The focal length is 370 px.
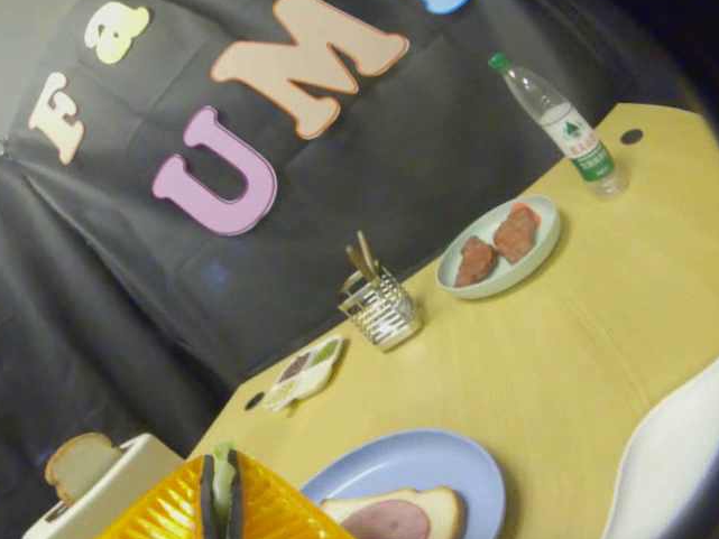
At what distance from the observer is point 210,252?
3.013 ft

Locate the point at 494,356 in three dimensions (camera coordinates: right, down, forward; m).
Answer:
(0.146, 0.094, 0.358)

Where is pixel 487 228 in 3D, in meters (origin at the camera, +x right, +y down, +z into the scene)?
(0.222, -0.083, 0.599)

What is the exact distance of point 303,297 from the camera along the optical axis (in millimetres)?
918

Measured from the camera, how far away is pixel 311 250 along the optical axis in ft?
2.861

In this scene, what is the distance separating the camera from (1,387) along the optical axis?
19.64 inches

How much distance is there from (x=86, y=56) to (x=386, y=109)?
36.05 inches

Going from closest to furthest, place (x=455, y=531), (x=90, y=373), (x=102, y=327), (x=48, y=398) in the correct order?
1. (x=455, y=531)
2. (x=48, y=398)
3. (x=90, y=373)
4. (x=102, y=327)

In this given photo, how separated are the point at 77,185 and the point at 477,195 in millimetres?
1150

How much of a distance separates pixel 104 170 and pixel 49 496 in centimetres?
105.0

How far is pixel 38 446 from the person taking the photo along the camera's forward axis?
0.484 meters

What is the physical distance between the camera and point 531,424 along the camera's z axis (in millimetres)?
249

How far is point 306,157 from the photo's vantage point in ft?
2.598

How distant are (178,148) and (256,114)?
0.785 ft

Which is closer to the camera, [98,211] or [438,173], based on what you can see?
[438,173]

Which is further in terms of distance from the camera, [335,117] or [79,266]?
[79,266]

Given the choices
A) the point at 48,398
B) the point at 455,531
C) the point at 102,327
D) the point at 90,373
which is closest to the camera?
the point at 455,531

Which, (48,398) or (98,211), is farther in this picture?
(98,211)

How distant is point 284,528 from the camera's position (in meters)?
0.075

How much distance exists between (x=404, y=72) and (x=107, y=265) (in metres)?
1.025

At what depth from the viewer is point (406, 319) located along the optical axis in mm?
514

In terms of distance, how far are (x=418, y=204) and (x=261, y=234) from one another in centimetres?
38.6

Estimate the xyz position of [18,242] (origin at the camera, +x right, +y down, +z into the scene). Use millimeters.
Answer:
(-991, -139, 755)
